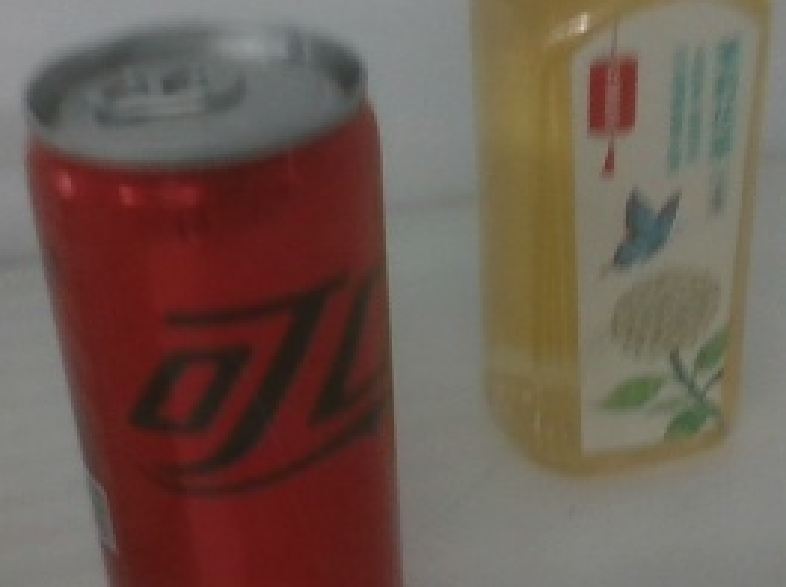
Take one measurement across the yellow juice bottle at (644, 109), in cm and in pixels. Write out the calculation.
Real size ≈ 6.6 cm
Opposite edges: (479, 109), (763, 109)
Apparent size = 763 - 479 = 284 px
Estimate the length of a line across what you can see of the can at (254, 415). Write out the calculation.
Real size ≈ 5.4 cm
Opposite edges: (77, 426), (391, 408)
Apparent size = sqrt((391 - 77)^2 + (426 - 408)^2) = 315 px
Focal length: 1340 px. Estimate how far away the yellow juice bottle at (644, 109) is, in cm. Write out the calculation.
Distance = focal length * real size / apparent size = 1340 * 6.6 / 284 = 31.1 cm
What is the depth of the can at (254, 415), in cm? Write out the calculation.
Distance = focal length * real size / apparent size = 1340 * 5.4 / 315 = 23.0 cm
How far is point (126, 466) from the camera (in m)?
0.22
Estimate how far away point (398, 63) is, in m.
0.46
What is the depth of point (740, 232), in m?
0.33
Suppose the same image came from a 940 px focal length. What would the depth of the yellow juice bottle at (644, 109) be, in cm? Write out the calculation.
Distance = focal length * real size / apparent size = 940 * 6.6 / 284 = 21.8 cm
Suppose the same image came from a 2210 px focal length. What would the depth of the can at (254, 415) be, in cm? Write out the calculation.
Distance = focal length * real size / apparent size = 2210 * 5.4 / 315 = 37.9 cm
